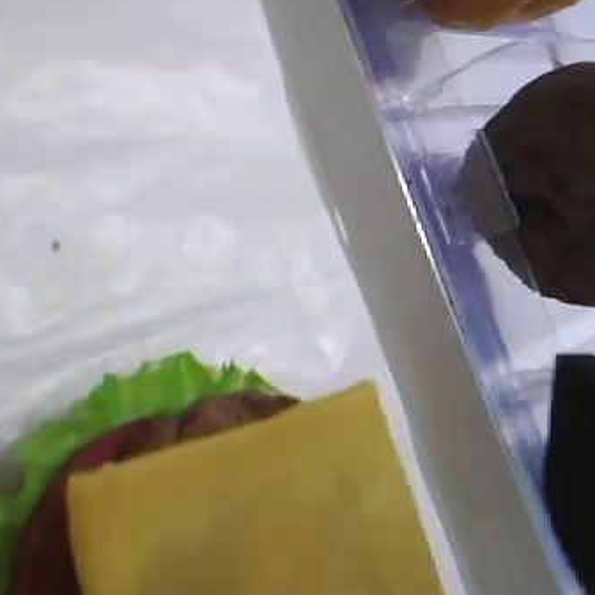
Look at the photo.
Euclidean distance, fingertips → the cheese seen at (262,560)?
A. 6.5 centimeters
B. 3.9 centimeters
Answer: A. 6.5 centimeters
